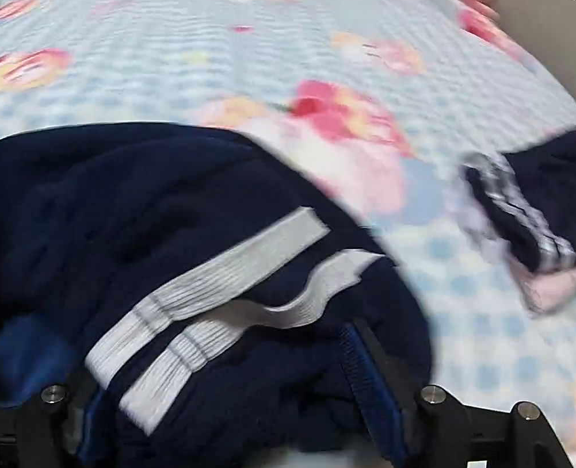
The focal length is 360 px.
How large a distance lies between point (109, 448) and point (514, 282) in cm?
24.0

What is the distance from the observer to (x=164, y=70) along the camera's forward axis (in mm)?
299

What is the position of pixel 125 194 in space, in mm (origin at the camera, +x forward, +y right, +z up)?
(110, -55, 14)

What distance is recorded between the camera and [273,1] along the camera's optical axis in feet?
1.945

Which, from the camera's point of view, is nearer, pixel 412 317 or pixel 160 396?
pixel 160 396

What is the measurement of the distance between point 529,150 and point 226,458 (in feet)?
1.066

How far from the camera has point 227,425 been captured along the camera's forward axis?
0.087 m

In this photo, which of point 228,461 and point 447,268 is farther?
point 447,268

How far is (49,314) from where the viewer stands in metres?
0.099

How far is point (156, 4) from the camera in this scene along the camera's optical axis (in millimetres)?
461

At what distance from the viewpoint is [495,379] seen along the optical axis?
152 millimetres

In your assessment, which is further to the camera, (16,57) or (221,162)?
(16,57)

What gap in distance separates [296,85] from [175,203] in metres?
0.268

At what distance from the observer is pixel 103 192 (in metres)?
0.111

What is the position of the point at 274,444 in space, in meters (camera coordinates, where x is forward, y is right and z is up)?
(0.096, -0.002, -0.065)

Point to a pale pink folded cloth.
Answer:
(560, 284)

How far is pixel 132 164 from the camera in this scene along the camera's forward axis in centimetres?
11.7

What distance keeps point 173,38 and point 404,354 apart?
408mm
